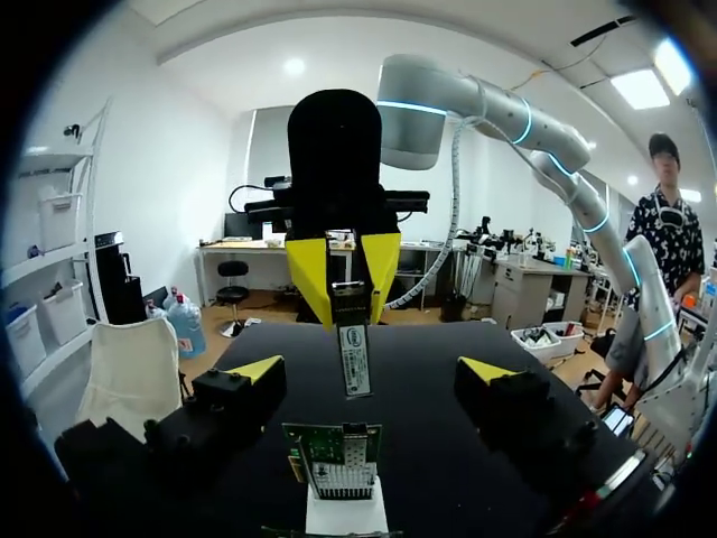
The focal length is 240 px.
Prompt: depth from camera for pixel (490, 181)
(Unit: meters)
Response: 2.57 meters

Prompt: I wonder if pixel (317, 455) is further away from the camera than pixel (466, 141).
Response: No

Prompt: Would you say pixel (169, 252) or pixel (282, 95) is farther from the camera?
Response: Pixel (282, 95)

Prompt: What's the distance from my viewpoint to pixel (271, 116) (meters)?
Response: 2.48 meters

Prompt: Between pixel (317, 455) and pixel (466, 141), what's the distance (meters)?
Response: 3.35 meters

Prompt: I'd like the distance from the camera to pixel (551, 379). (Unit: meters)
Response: 0.33 meters

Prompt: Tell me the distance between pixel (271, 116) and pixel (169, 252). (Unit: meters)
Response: 2.19 meters

